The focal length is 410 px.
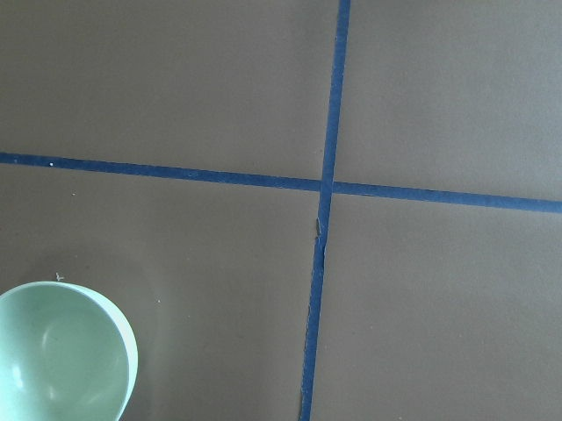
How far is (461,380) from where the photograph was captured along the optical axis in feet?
1.13

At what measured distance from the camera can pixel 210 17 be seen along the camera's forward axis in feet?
1.20

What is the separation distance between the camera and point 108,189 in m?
0.37

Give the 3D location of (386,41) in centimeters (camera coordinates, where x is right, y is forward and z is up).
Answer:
(9.2, 35.5, 14.7)

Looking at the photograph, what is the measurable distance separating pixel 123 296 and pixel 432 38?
35.6 cm

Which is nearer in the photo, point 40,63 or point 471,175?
point 471,175

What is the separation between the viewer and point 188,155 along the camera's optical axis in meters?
0.36

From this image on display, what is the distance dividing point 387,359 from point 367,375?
23mm

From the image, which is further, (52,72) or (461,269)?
(52,72)

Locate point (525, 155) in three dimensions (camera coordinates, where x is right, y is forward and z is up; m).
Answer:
(0.208, 0.346, 0.046)

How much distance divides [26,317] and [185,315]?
13.2cm

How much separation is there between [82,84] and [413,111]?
29.9 centimetres

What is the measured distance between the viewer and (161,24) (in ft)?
1.21

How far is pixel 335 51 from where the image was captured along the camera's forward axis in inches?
14.09

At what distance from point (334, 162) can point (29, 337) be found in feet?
1.00

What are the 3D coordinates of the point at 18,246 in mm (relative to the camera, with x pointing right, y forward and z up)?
(-242, 372, -34)

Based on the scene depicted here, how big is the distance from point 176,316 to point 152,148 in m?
0.15

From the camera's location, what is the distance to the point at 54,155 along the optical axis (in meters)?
0.37

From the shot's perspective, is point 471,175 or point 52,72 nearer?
point 471,175

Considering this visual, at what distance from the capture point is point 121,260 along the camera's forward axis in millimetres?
365

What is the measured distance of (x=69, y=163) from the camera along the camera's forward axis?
37.0 cm
